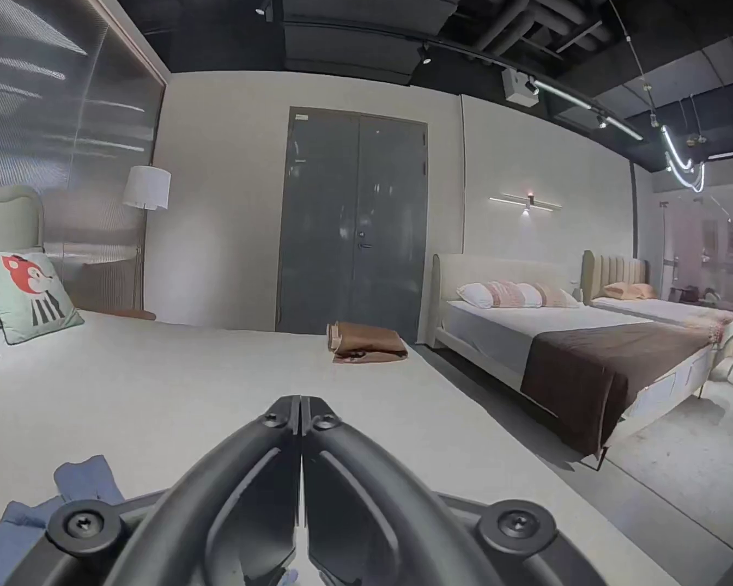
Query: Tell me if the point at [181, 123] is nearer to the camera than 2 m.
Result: No.
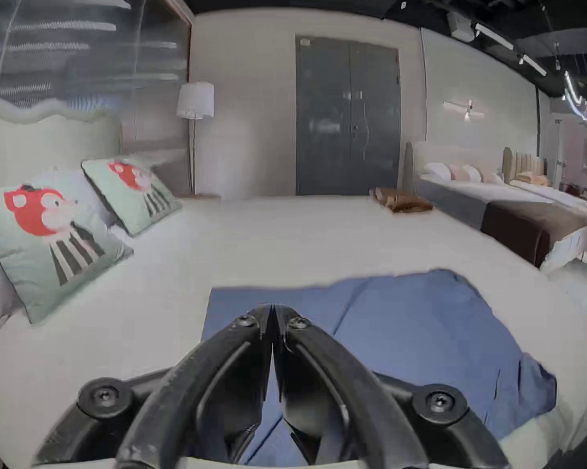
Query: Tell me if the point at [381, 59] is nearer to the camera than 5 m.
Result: Yes.
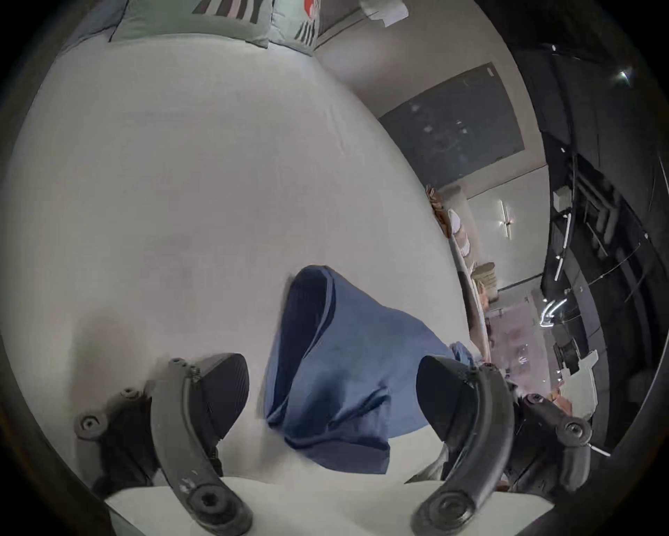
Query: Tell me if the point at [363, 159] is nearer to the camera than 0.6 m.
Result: Yes.
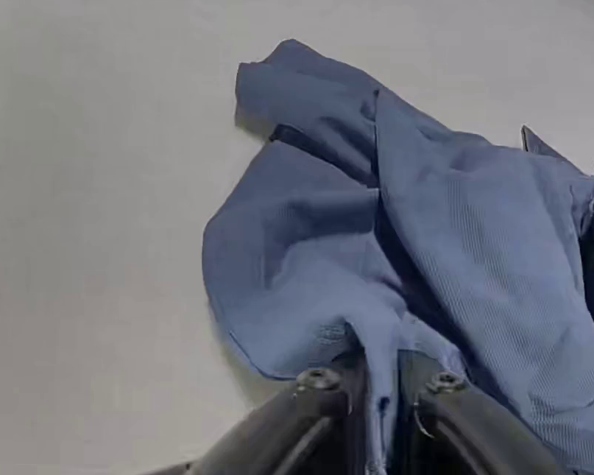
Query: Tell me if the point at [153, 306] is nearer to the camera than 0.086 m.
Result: No.
